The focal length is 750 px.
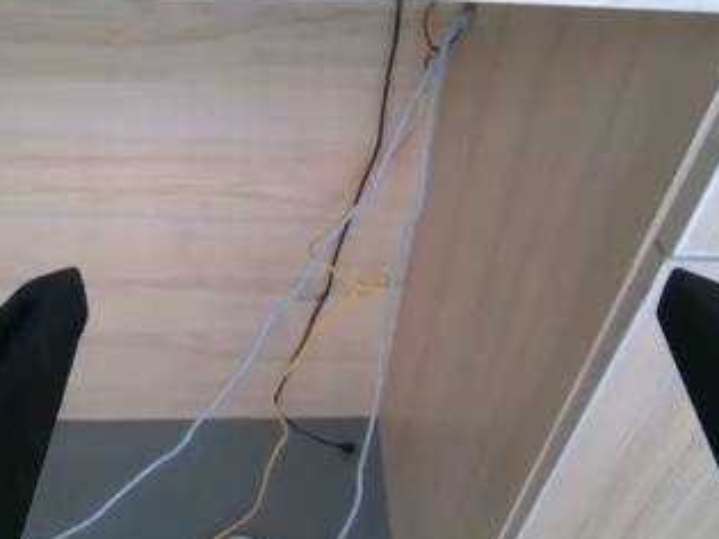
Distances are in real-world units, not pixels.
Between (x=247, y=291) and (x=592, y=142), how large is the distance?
2.175 ft

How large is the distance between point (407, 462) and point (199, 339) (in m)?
0.359

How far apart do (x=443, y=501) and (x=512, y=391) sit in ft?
0.853

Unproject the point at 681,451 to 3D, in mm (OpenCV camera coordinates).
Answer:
(222, 126, 532)

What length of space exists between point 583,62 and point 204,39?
1.500 feet

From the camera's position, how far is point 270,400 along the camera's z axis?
1.241 m

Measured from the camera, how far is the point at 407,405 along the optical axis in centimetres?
101.9

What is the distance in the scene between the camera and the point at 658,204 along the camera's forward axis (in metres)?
0.403

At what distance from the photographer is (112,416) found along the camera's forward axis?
4.066 ft

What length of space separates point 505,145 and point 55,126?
527 mm

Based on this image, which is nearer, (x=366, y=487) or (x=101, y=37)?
(x=101, y=37)

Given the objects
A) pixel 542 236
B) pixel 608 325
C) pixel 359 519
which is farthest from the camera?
pixel 359 519

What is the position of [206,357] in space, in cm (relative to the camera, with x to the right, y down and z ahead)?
(-23.2, 13.8, 116.1)

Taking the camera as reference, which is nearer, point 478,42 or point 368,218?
point 478,42

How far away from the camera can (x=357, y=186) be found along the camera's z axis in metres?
0.965

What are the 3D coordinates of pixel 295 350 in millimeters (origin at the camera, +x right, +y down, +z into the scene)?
(-96, 127, 1161)

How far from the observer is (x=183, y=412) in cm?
124.6

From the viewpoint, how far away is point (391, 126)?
90.0 centimetres

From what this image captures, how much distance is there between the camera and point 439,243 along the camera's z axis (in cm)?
87.3

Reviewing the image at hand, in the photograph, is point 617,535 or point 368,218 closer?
point 617,535

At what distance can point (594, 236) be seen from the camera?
482 mm

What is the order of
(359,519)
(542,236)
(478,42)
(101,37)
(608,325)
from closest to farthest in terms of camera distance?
1. (608,325)
2. (542,236)
3. (478,42)
4. (101,37)
5. (359,519)

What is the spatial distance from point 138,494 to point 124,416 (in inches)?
5.67
